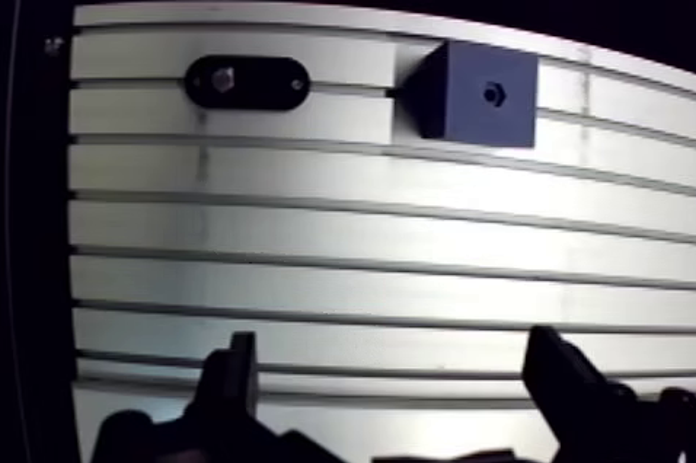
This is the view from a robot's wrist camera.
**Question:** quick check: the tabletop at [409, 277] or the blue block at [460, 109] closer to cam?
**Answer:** It looks like the blue block is nearer.

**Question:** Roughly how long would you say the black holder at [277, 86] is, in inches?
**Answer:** Somewhere around 4.1 in.

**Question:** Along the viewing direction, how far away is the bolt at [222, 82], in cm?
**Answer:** 43.3 cm.

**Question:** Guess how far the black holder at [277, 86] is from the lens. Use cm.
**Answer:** It's 43.9 cm away.

